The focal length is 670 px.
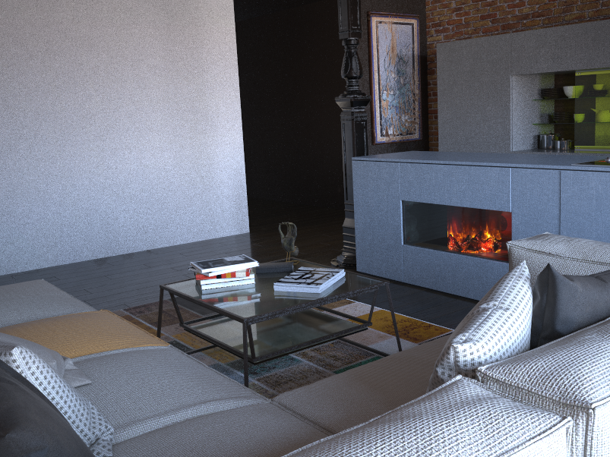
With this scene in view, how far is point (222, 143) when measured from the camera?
6.53m

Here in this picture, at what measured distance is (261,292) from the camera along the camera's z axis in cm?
295

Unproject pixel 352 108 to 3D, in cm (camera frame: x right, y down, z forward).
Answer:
(35, -89, 494)

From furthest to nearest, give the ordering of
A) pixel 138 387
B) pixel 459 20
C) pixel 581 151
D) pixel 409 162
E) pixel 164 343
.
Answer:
1. pixel 459 20
2. pixel 581 151
3. pixel 409 162
4. pixel 164 343
5. pixel 138 387

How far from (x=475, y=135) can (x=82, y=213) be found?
3.79m

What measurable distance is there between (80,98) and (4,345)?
15.1ft

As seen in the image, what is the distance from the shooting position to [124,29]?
231 inches

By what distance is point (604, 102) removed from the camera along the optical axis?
232 inches

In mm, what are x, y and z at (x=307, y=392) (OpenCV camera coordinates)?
(7, 478, 1974)

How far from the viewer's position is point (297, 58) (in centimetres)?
826

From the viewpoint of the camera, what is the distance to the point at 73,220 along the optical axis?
19.0 feet

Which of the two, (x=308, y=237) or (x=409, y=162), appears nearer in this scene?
(x=409, y=162)

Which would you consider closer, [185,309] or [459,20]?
[185,309]

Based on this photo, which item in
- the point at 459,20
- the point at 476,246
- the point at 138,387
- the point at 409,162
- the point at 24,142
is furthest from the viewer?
the point at 459,20

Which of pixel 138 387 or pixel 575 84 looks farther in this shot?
pixel 575 84

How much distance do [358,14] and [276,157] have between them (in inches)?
164

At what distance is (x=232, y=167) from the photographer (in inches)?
261

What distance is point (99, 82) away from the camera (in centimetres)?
578

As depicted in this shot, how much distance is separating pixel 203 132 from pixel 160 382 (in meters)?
4.63

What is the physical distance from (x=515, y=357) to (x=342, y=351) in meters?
1.92

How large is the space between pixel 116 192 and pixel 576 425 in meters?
5.29

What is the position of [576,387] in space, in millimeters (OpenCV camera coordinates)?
(498, 292, 1216)

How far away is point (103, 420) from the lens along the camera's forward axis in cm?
167
